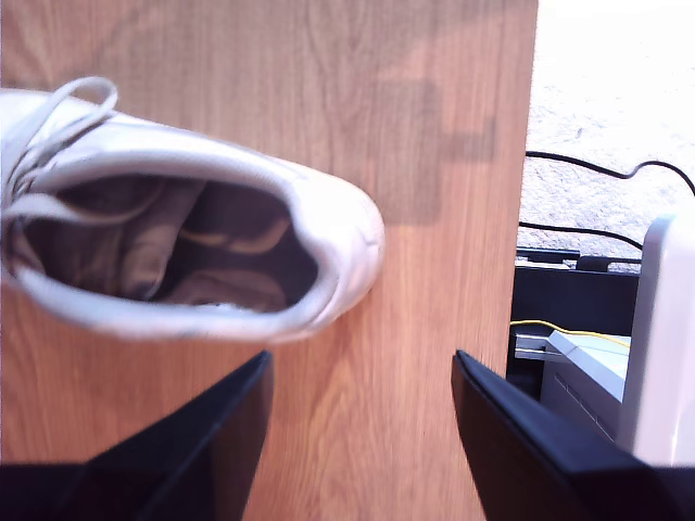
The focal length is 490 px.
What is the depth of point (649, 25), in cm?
103.5
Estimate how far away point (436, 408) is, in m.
0.272
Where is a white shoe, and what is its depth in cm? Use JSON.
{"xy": [148, 230], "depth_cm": 21.7}
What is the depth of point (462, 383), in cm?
12.1
